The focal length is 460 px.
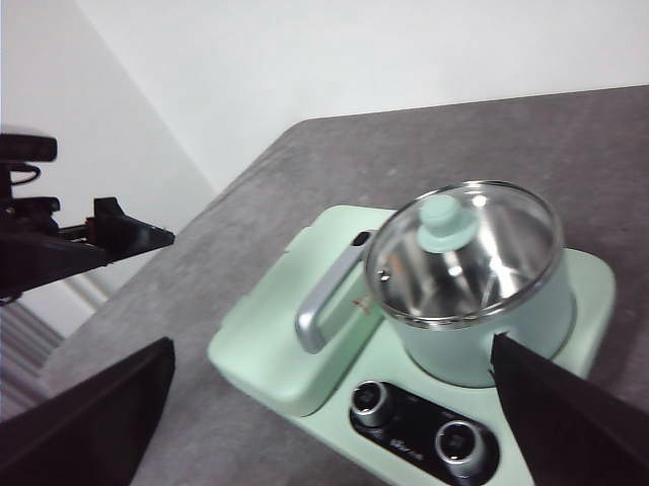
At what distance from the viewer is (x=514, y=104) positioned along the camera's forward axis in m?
0.76

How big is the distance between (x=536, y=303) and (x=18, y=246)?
13.19 inches

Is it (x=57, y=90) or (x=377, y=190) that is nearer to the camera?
(x=377, y=190)

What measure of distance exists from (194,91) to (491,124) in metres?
0.88

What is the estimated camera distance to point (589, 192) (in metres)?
0.55

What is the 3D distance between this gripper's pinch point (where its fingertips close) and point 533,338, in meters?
0.26

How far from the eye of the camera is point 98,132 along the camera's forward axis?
136.3 centimetres

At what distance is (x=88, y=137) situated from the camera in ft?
4.43

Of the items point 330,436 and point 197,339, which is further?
point 197,339

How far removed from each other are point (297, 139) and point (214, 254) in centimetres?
37.0

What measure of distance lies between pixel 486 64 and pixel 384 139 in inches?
8.38

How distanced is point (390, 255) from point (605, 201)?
0.29 m

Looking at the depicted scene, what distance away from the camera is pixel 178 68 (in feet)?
4.13

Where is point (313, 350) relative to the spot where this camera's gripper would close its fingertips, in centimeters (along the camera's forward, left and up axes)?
(30.3, 1.9, -7.2)

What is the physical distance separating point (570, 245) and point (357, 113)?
24.41 inches

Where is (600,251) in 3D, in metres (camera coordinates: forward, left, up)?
(0.478, -0.279, -0.010)

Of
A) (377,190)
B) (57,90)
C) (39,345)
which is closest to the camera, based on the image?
(377,190)

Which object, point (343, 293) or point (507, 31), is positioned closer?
point (343, 293)

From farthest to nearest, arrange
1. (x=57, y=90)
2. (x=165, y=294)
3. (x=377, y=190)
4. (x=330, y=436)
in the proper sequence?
(x=57, y=90) → (x=165, y=294) → (x=377, y=190) → (x=330, y=436)

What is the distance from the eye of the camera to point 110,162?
55.12 inches

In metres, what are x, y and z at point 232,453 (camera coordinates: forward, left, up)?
(0.497, 0.108, -0.229)

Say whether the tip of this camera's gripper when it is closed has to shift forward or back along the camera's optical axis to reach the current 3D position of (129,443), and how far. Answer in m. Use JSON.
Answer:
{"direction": "back", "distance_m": 0.022}

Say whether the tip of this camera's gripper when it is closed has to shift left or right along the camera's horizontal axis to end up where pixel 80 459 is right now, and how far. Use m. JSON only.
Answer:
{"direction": "left", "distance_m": 0.048}

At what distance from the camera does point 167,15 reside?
112.7cm

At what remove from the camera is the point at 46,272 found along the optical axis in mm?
283

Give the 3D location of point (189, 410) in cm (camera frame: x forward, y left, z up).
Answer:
(57.2, 17.9, -21.1)

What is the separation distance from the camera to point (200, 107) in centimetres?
133.4
